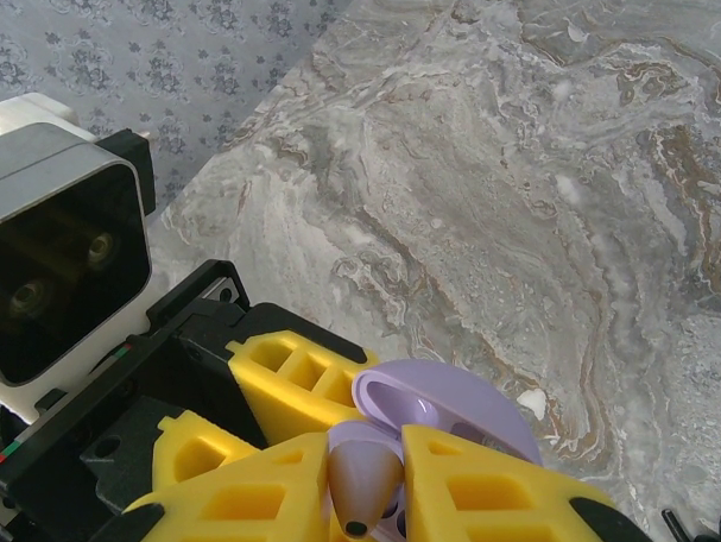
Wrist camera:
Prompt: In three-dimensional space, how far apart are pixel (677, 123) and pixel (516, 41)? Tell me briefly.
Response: Going straight from pixel (677, 123) to pixel (516, 41) covers 192 millimeters.

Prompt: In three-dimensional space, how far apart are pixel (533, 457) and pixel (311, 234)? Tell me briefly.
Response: Going straight from pixel (533, 457) to pixel (311, 234) covers 416 millimeters.

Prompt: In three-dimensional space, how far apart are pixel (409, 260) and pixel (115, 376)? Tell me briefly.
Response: Going straight from pixel (409, 260) to pixel (115, 376) covers 326 millimeters.

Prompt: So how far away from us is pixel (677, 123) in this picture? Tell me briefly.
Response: Pixel (677, 123) appears at a camera distance of 370 millimeters.

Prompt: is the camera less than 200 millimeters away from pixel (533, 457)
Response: yes

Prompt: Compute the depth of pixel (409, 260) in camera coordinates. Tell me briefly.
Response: Measured from the camera, pixel (409, 260) is 428 millimeters away.

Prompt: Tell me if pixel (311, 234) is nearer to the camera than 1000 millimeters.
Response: yes

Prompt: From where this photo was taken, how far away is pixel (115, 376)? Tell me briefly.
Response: Pixel (115, 376) has a depth from the camera of 124 millimeters.

